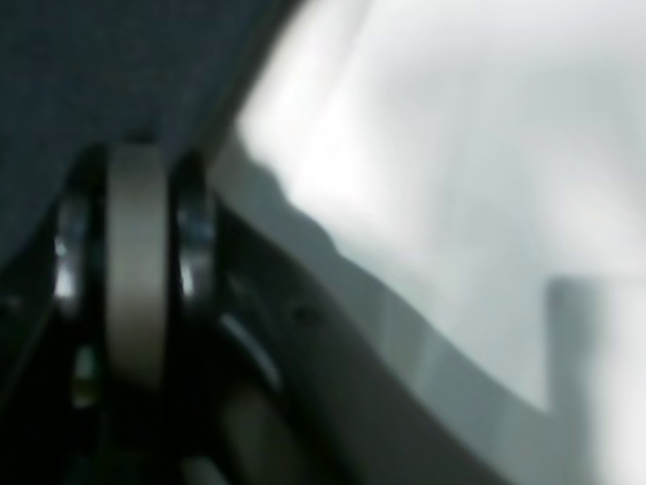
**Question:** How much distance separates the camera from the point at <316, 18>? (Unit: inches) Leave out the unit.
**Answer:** 4.2

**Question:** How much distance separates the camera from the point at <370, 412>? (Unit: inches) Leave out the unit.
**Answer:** 2.8

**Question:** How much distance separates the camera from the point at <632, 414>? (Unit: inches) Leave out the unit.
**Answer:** 4.3

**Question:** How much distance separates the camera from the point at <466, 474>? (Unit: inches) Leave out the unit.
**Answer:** 2.6

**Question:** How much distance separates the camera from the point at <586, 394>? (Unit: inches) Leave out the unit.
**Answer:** 4.3

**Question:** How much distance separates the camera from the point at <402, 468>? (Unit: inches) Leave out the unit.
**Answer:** 2.5

